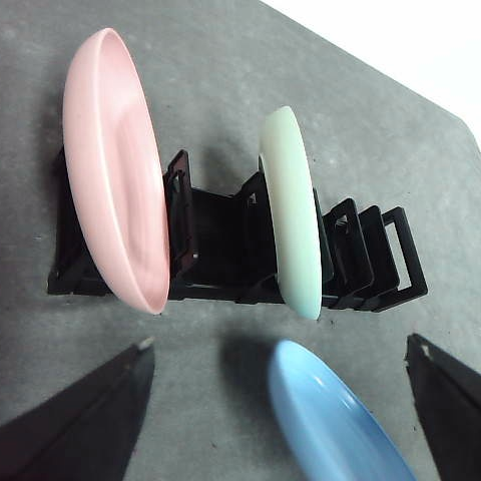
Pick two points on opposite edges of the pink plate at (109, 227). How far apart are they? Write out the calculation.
Physical span ~ 16.7 cm
Edges: (90, 37), (139, 308)
Span in pixels = sqrt((139 - 90)**2 + (308 - 37)**2) = 275 px
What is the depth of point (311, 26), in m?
0.812
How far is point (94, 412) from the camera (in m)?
0.091
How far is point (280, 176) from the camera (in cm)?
35.6
